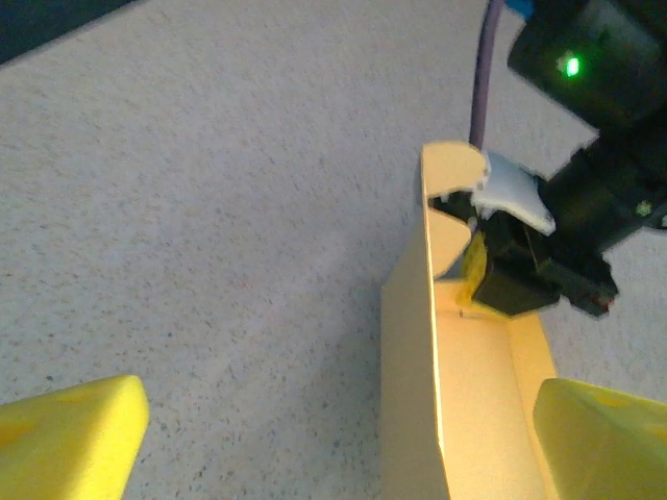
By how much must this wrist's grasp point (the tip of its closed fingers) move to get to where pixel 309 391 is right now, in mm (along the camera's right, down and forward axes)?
(-19, 69, 203)

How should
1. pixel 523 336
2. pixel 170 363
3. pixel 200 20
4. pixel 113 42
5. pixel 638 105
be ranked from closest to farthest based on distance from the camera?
pixel 638 105, pixel 170 363, pixel 523 336, pixel 113 42, pixel 200 20

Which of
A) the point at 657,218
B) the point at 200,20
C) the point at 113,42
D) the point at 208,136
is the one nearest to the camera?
the point at 657,218

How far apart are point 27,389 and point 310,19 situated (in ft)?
1.508

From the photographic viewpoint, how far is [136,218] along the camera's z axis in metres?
0.334

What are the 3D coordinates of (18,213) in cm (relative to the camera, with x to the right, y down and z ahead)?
(-25.0, -2.9, 31.9)

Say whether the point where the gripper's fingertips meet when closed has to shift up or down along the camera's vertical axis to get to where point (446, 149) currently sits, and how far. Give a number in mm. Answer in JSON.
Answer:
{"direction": "up", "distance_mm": 81}

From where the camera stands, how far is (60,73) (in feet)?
1.264

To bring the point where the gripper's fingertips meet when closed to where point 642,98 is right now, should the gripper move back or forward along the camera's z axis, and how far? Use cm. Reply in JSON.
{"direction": "forward", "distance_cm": 8.8}

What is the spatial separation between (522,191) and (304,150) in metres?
0.216

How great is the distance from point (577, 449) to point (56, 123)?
436 mm

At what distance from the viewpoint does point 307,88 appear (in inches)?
16.92

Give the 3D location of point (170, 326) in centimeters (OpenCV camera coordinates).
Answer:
(-12.1, 5.7, 30.0)

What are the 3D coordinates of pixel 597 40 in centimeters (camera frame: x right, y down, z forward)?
(11.2, -8.8, 17.0)

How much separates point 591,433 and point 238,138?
369mm

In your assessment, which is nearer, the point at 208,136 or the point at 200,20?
the point at 208,136

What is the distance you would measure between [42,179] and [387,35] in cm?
40.0

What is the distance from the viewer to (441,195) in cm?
23.0

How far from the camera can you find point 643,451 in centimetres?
6.2

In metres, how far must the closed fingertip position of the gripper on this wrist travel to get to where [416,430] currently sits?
0.107

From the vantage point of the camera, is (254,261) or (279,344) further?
(254,261)

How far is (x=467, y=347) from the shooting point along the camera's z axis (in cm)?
31.9

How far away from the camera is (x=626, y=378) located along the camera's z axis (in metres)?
0.342

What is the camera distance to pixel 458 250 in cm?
25.8

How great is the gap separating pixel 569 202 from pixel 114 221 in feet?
1.081

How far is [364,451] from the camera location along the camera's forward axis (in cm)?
28.4

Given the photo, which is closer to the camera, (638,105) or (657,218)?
(638,105)
